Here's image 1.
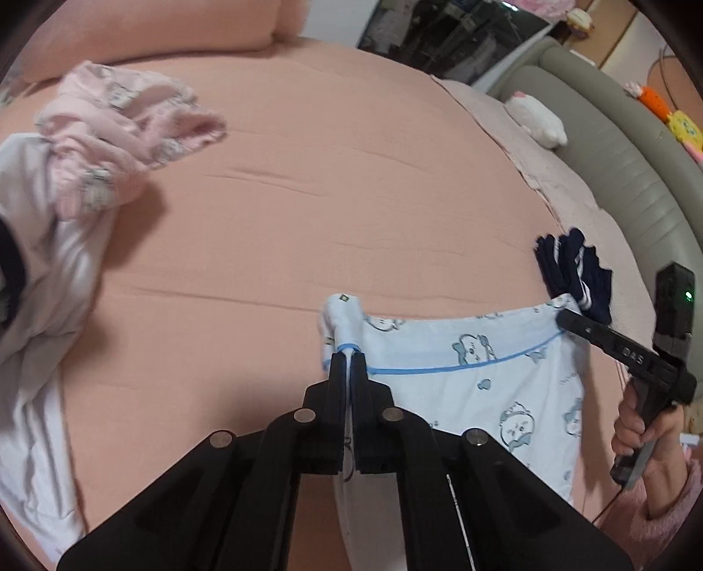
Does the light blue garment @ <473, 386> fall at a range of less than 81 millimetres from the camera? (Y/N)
N
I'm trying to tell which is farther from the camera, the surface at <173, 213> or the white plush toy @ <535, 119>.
the white plush toy @ <535, 119>
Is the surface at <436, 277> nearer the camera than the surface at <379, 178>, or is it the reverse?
the surface at <436, 277>
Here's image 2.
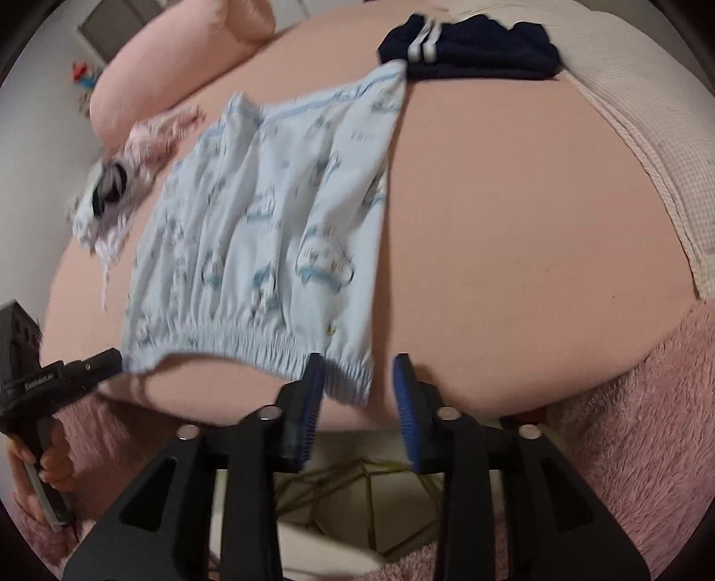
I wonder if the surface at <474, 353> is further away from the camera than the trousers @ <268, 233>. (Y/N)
N
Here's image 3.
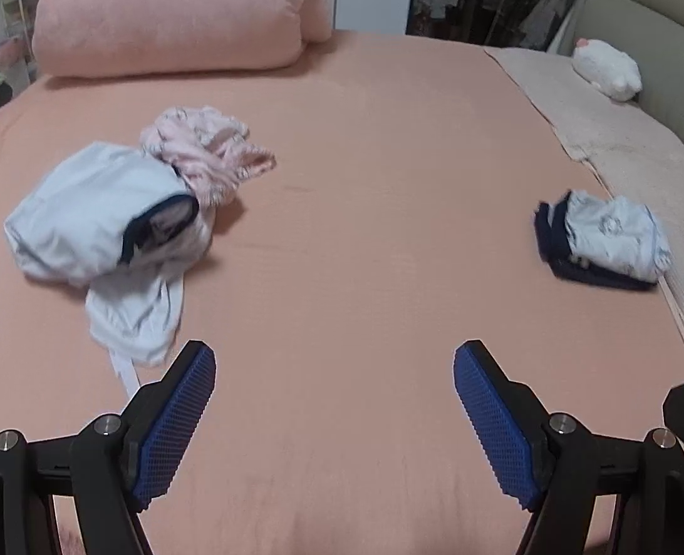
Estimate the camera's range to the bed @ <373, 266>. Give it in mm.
464 millimetres
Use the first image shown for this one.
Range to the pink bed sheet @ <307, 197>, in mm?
212 millimetres
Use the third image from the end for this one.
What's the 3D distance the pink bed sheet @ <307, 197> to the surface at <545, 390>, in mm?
264 millimetres
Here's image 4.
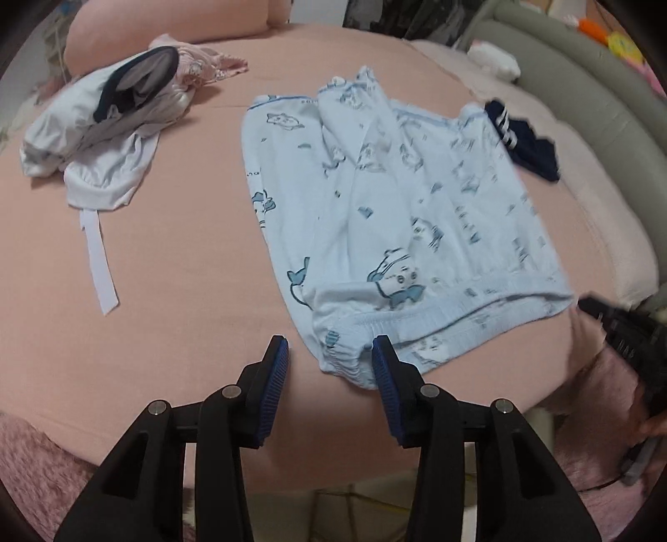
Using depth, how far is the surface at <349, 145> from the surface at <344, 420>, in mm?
207 millimetres
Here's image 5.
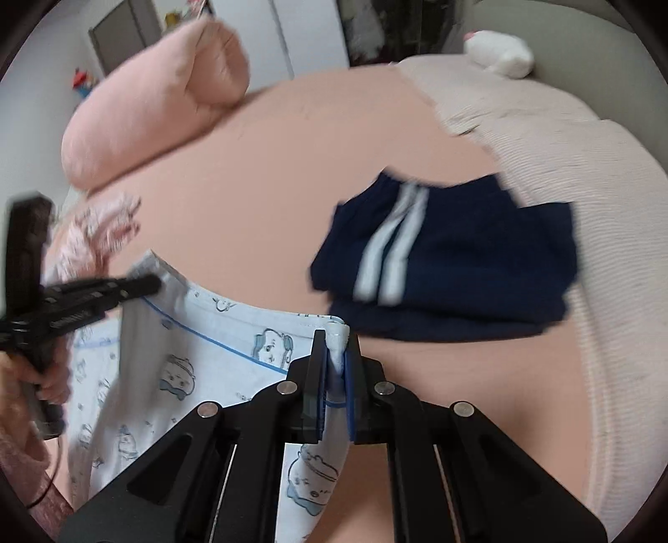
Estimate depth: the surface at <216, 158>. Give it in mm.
482 millimetres
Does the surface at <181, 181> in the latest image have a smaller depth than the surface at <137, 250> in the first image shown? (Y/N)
N
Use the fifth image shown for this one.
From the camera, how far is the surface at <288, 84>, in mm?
802 millimetres
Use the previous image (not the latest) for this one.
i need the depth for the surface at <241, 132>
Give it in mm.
218 millimetres
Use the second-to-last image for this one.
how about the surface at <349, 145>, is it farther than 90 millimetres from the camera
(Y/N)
Y
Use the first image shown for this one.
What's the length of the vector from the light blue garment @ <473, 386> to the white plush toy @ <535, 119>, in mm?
1031 millimetres
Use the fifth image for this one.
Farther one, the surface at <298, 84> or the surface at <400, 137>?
the surface at <298, 84>
